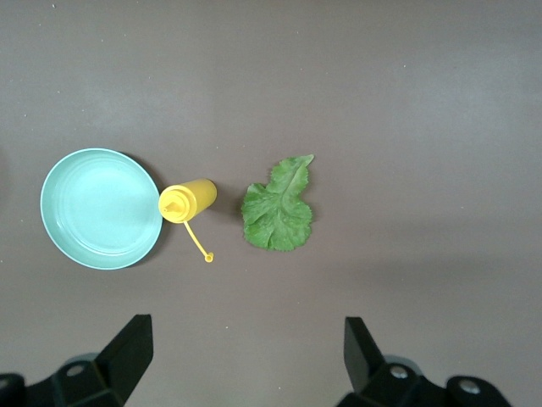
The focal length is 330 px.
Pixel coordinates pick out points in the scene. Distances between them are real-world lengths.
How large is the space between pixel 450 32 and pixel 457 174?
0.705 ft

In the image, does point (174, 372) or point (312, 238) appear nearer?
point (312, 238)

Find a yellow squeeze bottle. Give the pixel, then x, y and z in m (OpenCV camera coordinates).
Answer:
(187,201), at (-0.102, -0.004, 0.392)

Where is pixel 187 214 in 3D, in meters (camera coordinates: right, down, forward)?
(-0.102, 0.011, 0.393)

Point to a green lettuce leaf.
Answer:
[279,209]

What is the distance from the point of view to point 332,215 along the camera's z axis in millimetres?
541

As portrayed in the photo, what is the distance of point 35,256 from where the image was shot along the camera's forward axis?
567 mm

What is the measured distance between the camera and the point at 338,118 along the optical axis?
0.514m

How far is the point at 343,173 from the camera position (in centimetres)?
52.9

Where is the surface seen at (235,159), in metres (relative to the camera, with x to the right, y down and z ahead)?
(-0.060, -0.072, 0.529)

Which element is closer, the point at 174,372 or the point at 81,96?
the point at 81,96

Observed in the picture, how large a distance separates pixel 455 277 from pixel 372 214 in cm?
18.2

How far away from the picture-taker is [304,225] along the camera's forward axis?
0.536 m

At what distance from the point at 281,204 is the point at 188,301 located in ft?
0.782

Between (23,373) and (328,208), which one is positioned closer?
(328,208)

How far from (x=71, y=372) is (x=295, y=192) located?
437 mm

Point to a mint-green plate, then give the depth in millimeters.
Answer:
(100, 209), 542 millimeters

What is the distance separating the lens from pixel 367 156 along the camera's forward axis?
20.58 inches

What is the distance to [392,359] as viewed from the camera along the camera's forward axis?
1.905 feet

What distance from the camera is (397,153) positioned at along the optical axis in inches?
20.50
